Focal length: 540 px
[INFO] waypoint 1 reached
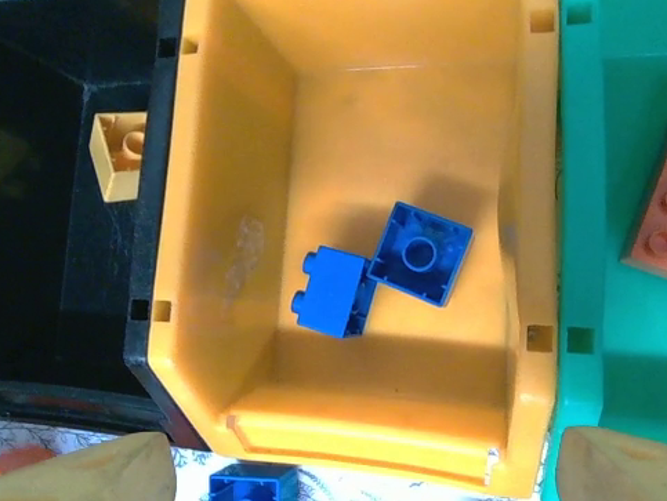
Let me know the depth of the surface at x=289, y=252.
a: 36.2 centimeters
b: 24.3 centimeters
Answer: b
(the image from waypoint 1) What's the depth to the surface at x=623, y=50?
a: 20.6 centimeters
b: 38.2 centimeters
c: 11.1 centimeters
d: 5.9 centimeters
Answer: a
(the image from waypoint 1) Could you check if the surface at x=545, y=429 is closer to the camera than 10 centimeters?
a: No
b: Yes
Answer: a
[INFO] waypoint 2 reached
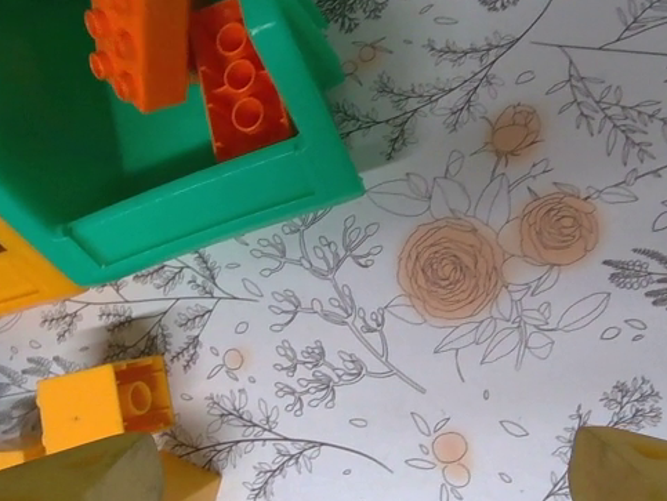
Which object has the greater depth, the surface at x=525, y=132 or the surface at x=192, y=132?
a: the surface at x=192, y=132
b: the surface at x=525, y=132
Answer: a
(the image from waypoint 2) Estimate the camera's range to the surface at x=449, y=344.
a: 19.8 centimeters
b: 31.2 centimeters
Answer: a
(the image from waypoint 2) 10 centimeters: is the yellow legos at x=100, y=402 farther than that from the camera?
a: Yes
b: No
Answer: a
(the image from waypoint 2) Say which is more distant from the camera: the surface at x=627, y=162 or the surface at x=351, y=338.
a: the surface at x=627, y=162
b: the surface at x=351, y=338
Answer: b
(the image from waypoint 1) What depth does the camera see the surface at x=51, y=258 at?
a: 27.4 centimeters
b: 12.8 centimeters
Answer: a
